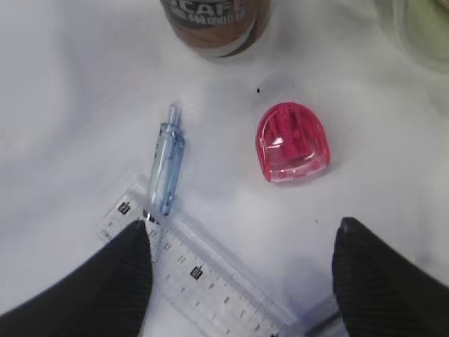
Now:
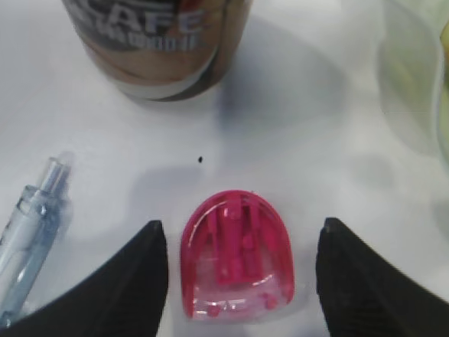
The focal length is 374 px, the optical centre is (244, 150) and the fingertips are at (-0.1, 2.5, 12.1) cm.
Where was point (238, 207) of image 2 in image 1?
[287, 113]
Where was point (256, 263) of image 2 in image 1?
[304, 145]
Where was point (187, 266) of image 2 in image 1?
[262, 152]
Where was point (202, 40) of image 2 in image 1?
[247, 12]
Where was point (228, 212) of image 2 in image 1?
[281, 117]
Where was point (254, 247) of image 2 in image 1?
[301, 136]
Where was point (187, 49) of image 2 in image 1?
[240, 19]
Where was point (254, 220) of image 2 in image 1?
[298, 120]
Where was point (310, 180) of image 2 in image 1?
[333, 87]
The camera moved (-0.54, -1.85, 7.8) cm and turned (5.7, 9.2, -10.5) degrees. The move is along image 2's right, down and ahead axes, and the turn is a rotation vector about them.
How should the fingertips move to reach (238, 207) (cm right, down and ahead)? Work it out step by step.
In image 1: (287, 113)
Lens distortion: small
With the camera's turn undone = (287, 113) rotated by (-5.7, -9.2, 10.5) degrees = (230, 153)
Parallax in y = 153 - 207 = -54 px
Pixels from centre = 153 - 150 = 3 px
Depth = (focal length × move down - pixels from centre × move ahead) / parallax = (374 × (-1.85) - 3 × 7.8) / (-54) = (-691.9 - 23.4) / (-54) = -715.3 / (-54) = 13.2 cm
Right of the camera = (x - centre x) × depth / focal length = (238 - 244) × 13.2 / 374 = -0.2 cm
Down from the camera = (y - centre y) × depth / focal length = (207 - 150) × 13.2 / 374 = 2.0 cm
Offset = (right, down, depth) - fingertips = (-0.2, 2.0, 13.2) - (-0.1, 2.5, 12.1) = (-0.1, -0.5, 1.1) cm
Between the fingers? maybe
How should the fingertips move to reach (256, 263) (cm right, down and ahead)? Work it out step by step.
In image 1: (304, 145)
Lens distortion: small
With the camera's turn undone = (304, 145) rotated by (-5.7, -9.2, 10.5) degrees = (240, 187)
Parallax in y = 187 - 263 = -76 px
Pixels from centre = 187 - 150 = 37 px
Depth = (focal length × move down - pixels from centre × move ahead) / parallax = (374 × (-1.85) - 37 × 7.8) / (-76) = (-691.9 - 288.6) / (-76) = -980.5 / (-76) = 12.9 cm
Right of the camera = (x - centre x) × depth / focal length = (256 - 244) × 12.9 / 374 = 0.4 cm
Down from the camera = (y - centre y) × depth / focal length = (263 - 150) × 12.9 / 374 = 3.9 cm
Offset = (right, down, depth) - fingertips = (0.4, 3.9, 12.9) - (-0.1, 2.5, 12.1) = (0.5, 1.4, 0.8) cm
Between the fingers? maybe
